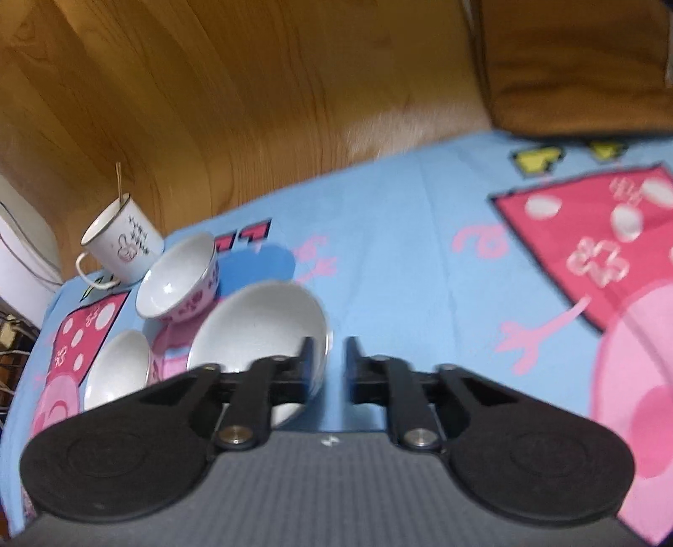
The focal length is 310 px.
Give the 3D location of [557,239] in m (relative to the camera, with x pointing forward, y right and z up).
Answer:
(0.169, 0.156, 0.020)

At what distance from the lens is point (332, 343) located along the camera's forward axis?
19.4 cm

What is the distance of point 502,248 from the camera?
0.186 m

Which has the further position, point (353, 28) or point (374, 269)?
point (353, 28)

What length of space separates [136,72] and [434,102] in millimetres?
356

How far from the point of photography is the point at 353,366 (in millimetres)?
100

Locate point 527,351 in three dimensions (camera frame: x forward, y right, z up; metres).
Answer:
(0.139, 0.108, -0.044)

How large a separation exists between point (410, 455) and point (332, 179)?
0.304 meters

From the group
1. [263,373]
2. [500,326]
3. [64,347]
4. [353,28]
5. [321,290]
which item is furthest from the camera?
[64,347]

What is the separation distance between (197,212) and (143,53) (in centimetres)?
22.4

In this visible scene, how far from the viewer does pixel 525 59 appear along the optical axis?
0.239 meters

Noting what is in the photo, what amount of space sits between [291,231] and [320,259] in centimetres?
5.6

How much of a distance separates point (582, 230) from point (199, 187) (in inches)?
16.39

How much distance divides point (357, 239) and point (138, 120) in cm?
32.3

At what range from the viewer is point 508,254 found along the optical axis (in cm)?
18.1

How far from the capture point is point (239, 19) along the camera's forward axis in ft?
0.781

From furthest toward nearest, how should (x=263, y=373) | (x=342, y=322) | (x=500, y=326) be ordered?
(x=342, y=322), (x=500, y=326), (x=263, y=373)

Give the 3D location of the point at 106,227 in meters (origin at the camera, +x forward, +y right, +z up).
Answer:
(0.293, -0.253, 0.048)

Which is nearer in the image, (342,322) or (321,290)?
(342,322)

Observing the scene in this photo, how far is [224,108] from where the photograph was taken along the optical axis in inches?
12.62

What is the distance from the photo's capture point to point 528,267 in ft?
0.552

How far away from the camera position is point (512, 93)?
269 millimetres

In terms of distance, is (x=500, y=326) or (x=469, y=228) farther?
(x=469, y=228)
